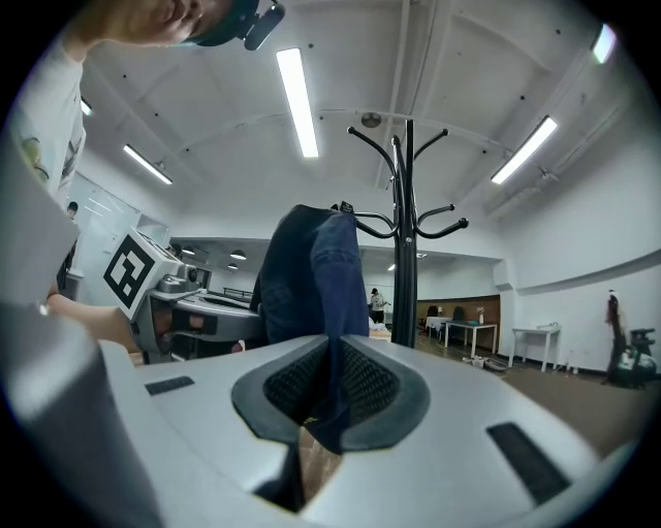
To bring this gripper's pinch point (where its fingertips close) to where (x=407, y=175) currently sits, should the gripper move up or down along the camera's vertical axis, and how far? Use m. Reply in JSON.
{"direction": "up", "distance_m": 0.229}

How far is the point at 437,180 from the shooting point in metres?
2.454

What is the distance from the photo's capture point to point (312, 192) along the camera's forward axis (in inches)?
119.50

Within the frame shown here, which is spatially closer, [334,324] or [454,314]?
[334,324]

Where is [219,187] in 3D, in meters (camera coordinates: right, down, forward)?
(-2.848, -1.830, 3.158)

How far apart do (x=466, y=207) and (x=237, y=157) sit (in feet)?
15.685

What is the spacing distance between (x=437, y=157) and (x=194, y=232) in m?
5.434

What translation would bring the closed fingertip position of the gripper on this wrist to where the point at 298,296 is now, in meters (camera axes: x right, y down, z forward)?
(-0.022, -0.023, 0.020)

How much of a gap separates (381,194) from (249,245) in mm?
4043

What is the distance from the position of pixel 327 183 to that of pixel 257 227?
1.734 metres

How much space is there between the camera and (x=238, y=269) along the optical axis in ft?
15.115

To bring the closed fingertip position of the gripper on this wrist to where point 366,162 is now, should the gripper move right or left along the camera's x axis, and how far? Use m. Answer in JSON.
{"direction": "right", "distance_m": 0.571}

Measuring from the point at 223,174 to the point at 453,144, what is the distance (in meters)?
4.388

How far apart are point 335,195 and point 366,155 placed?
0.979 m

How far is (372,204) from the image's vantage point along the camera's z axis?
293.4cm

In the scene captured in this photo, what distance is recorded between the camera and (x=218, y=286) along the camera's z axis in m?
4.652

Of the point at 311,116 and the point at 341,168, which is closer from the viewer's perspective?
the point at 311,116

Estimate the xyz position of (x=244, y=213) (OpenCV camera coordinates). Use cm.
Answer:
(-198.7, -103.5, 310.3)

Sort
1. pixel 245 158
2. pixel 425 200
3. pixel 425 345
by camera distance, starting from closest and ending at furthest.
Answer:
pixel 245 158 → pixel 425 200 → pixel 425 345

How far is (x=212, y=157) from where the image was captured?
7.526 ft

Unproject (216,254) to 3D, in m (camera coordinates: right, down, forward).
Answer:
(-4.089, -0.223, 4.675)

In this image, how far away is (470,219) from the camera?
8.597 feet

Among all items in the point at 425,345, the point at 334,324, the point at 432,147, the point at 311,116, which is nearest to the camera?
the point at 334,324

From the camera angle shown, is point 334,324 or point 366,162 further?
point 366,162

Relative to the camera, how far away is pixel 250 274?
179.44 inches

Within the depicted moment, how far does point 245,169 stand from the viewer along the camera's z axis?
8.741 feet

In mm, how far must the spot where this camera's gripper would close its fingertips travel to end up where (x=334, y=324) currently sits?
10
